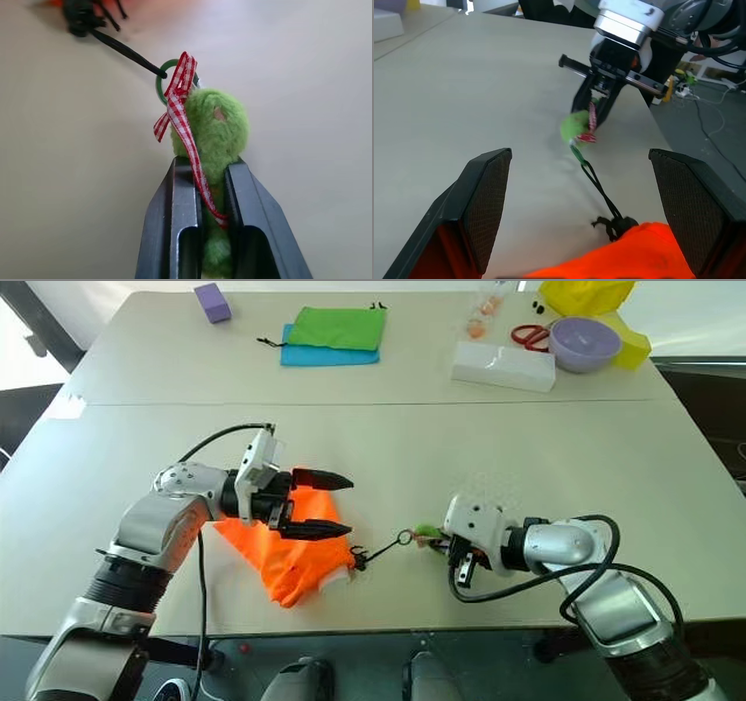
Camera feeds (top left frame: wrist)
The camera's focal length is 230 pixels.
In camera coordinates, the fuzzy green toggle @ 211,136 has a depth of 79 mm.
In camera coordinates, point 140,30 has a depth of 140 mm.
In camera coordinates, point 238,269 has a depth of 64 mm.
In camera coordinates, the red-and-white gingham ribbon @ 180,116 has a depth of 79 mm.
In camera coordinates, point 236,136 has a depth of 80 mm.
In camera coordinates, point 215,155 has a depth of 78 mm.
